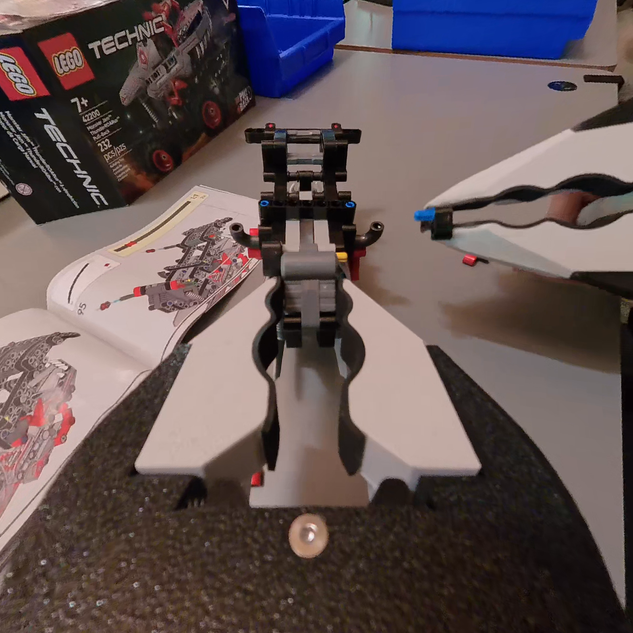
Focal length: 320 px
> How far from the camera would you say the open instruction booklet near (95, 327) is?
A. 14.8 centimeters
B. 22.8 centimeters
B.
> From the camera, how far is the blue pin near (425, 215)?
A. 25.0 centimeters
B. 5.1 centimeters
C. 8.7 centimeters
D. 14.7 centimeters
D.
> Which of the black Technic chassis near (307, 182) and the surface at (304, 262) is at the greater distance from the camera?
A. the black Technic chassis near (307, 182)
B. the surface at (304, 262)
A.
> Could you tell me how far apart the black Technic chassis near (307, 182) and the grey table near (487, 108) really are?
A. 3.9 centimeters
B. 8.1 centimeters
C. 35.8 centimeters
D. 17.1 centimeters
C.
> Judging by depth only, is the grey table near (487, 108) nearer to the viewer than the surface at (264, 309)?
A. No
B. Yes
A.
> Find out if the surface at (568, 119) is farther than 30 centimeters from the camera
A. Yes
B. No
A.
